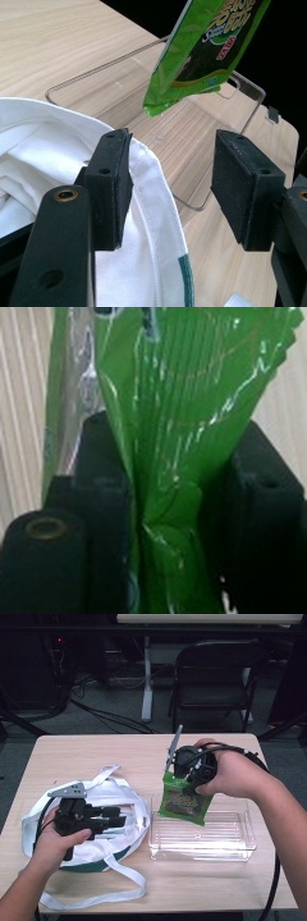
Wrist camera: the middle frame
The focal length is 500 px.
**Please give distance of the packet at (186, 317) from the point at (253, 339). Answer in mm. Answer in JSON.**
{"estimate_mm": 12}

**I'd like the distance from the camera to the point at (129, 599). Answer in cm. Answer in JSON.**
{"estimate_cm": 8.6}

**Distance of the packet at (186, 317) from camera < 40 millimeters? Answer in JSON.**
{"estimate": false}

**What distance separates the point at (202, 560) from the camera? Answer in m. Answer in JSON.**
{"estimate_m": 0.089}

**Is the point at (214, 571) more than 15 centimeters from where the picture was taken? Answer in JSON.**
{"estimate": false}

